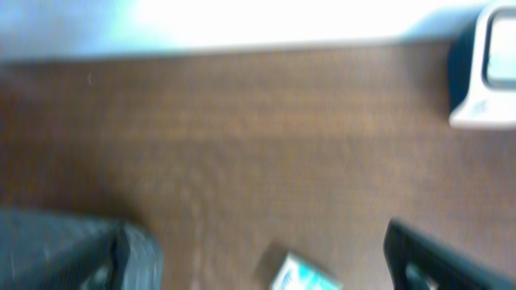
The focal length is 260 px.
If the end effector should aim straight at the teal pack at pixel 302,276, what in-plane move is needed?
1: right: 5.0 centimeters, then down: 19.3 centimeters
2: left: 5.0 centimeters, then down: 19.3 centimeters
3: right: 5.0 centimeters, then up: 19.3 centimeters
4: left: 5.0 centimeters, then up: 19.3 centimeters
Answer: 1
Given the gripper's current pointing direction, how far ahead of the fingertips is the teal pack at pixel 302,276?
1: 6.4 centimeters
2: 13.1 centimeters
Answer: 2
